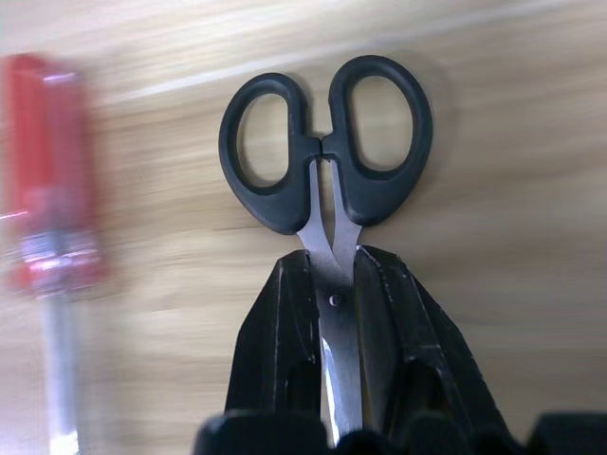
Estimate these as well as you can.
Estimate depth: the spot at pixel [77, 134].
0.132 m, roughly.
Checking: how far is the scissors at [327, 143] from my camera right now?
0.108 m from the camera.
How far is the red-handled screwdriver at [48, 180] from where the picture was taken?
0.123 m, roughly.
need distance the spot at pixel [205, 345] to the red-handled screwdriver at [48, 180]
Just about 0.076 m.
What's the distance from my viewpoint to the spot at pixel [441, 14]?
About 0.110 m.
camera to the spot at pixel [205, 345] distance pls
It's roughly 0.117 m from the lens.
